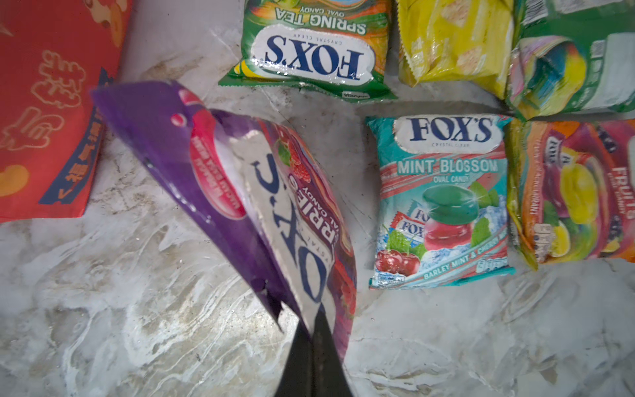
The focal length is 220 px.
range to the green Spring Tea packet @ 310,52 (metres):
0.172
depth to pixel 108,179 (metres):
0.190
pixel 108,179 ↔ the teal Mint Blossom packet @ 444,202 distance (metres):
0.284
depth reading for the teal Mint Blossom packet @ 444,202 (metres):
0.183
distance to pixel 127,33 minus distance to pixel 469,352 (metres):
-0.032
